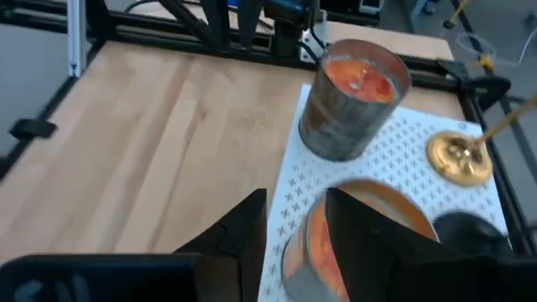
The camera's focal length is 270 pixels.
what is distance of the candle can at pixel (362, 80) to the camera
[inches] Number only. 9.2
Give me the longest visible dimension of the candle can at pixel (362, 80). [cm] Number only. 11.6
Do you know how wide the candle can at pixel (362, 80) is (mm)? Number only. 68
